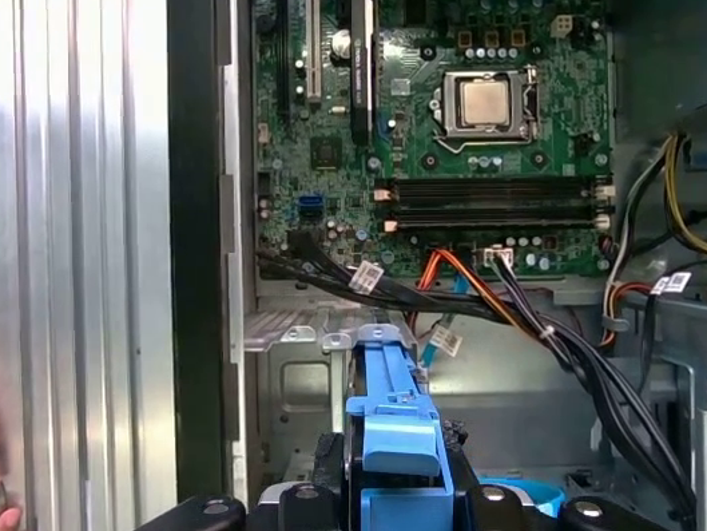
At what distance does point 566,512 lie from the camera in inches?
4.18

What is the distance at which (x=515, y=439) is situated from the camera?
38.4 cm

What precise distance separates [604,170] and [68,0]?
1.312 ft

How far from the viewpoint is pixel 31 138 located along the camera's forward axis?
1.242 ft

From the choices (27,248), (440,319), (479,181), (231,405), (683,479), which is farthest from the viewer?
(27,248)

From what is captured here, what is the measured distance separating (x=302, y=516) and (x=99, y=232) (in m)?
0.337

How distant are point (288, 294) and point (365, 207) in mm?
80

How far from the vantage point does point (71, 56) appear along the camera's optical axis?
376 mm

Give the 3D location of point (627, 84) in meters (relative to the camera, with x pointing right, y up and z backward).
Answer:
(0.186, 0.122, -0.350)

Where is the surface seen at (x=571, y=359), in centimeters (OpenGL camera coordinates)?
(12.5, -5.4, -30.3)

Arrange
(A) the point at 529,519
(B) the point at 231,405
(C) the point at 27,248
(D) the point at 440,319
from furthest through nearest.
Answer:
1. (C) the point at 27,248
2. (D) the point at 440,319
3. (B) the point at 231,405
4. (A) the point at 529,519

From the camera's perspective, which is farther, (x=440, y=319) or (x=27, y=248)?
(x=27, y=248)

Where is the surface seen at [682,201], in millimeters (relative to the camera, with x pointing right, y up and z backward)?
(233, 46, -369)

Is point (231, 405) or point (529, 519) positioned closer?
point (529, 519)

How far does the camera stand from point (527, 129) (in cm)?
35.7

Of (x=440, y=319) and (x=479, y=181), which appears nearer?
(x=440, y=319)

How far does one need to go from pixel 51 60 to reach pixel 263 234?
0.669 feet

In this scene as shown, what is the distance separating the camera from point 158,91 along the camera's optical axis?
1.233ft

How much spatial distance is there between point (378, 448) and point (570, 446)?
319 mm

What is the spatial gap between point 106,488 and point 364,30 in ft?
1.186

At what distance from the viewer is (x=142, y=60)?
1.231ft

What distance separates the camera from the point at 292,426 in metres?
0.380

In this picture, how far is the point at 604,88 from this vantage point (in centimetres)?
35.8
